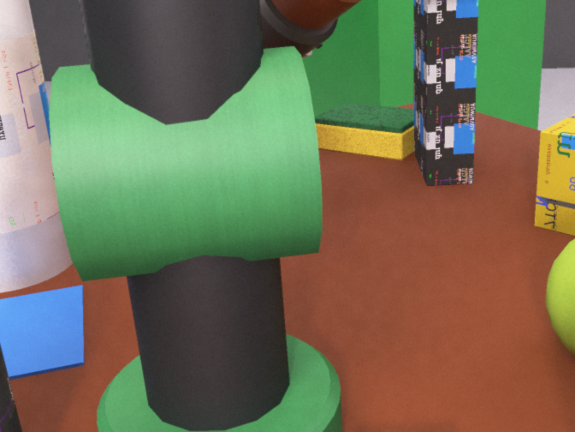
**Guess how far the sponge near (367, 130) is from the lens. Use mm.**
That's 677mm.

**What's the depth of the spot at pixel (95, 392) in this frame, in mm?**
Its depth is about 378mm.

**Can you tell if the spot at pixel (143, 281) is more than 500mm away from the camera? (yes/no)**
no

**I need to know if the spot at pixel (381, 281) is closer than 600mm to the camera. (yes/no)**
yes

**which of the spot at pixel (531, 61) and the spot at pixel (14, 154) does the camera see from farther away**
The spot at pixel (531, 61) is more distant.

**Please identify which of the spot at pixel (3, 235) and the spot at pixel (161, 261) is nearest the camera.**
The spot at pixel (161, 261) is closest.

